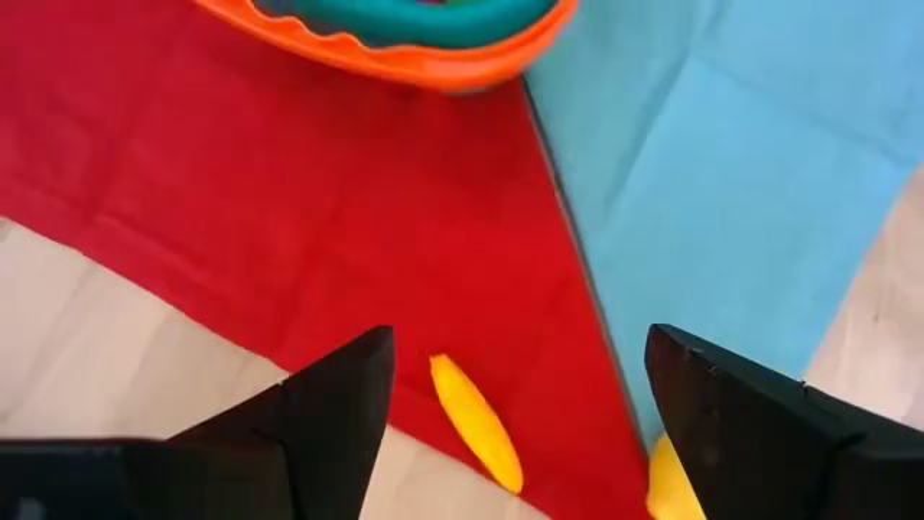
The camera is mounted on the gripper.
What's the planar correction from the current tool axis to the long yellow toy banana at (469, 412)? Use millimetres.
left 9, then down 77
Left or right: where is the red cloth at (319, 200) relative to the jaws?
left
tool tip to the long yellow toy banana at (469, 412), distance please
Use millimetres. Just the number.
109
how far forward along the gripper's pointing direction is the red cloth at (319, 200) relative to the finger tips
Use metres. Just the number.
0.126
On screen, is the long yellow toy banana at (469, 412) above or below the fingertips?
below
